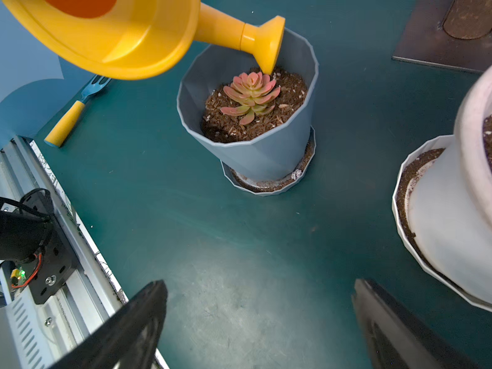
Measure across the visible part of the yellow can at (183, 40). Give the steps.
Real span ≈ 14.9 cm
Edge pixels: (38, 40), (282, 40)
Apparent span = 282 − 38 = 244 px
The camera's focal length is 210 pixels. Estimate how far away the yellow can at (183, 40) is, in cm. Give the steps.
Distance = focal length × real span ÷ apparent span = 210 × 14.9 ÷ 244 = 12.8 cm
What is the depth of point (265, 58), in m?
0.176
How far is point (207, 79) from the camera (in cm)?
24.9
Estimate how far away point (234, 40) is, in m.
0.174
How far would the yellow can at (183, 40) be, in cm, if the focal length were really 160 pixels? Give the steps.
Distance = focal length × real span ÷ apparent span = 160 × 14.9 ÷ 244 = 9.8 cm
